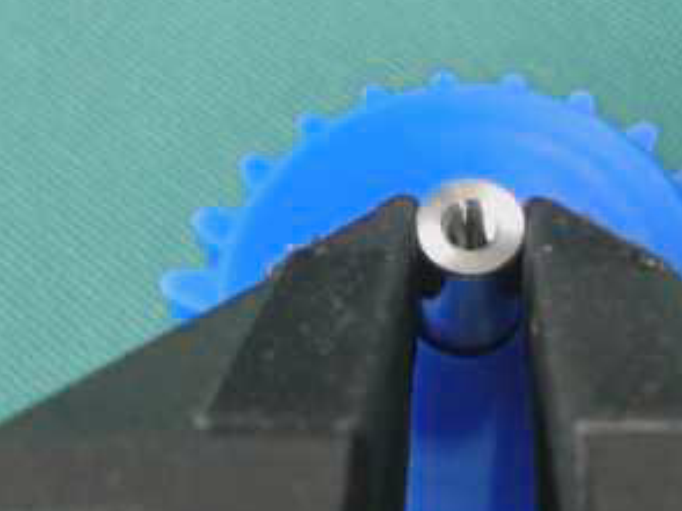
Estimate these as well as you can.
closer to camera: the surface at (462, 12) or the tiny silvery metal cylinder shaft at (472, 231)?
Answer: Pretty sure it's the tiny silvery metal cylinder shaft at (472, 231).
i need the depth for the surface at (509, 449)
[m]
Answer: About 0.165 metres.
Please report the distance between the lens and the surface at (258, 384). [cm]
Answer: It's about 10.5 centimetres away.
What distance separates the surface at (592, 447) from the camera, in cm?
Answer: Approximately 9.8 centimetres.
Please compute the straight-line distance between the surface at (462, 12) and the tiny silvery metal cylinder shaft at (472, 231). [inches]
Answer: Just about 4.0 inches.
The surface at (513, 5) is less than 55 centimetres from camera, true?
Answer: Yes
